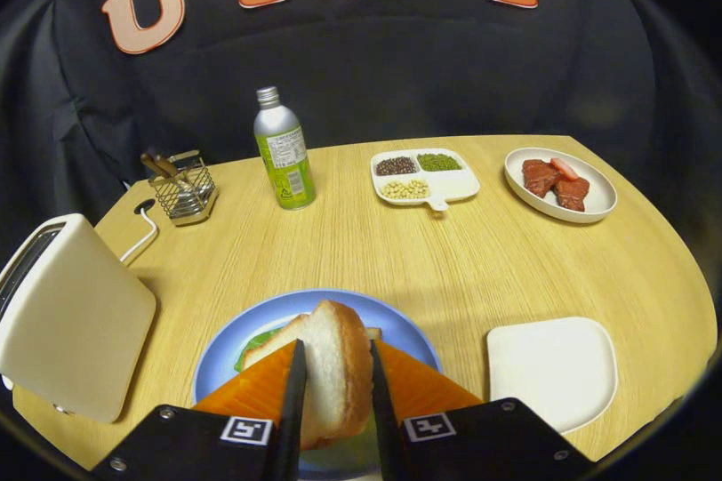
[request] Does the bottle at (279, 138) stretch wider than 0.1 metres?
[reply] No.
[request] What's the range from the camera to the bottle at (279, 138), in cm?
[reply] Its depth is about 35.8 centimetres.
